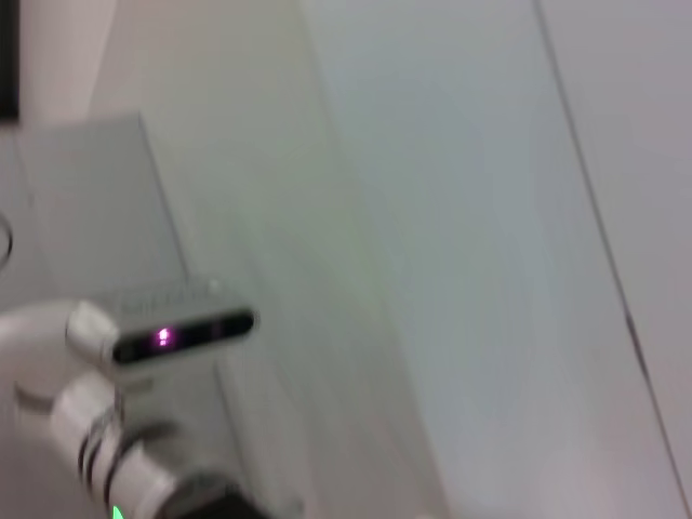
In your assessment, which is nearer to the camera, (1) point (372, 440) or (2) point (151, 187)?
(1) point (372, 440)

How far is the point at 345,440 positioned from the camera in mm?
1039

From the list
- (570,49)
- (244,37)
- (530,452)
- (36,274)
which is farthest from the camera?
(36,274)

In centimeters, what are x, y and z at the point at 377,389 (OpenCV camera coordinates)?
(3.4, 18.1, 91.9)

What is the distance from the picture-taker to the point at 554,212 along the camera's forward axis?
0.557 meters

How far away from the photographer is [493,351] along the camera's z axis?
26.94 inches

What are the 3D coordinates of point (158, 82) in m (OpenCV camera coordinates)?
(-0.394, -0.361, 1.335)

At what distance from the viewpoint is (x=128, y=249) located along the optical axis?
1.508 m

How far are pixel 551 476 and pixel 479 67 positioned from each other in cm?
40.5

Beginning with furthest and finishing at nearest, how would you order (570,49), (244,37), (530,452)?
(244,37) → (530,452) → (570,49)

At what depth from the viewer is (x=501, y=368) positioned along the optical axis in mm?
681

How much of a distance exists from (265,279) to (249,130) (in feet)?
0.859

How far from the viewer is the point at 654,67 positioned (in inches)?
17.52

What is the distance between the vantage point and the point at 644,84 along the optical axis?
0.454 metres

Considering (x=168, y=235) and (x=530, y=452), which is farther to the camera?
(x=168, y=235)

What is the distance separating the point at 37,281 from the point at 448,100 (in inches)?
45.79

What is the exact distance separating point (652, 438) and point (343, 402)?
551 mm

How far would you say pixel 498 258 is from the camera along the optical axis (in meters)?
0.640

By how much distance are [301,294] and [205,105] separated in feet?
1.269

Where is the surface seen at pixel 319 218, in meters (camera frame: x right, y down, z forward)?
(-0.048, -0.060, 0.925)

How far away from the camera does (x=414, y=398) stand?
0.840 metres

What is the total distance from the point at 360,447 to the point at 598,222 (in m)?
0.606

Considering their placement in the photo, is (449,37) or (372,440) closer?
(449,37)
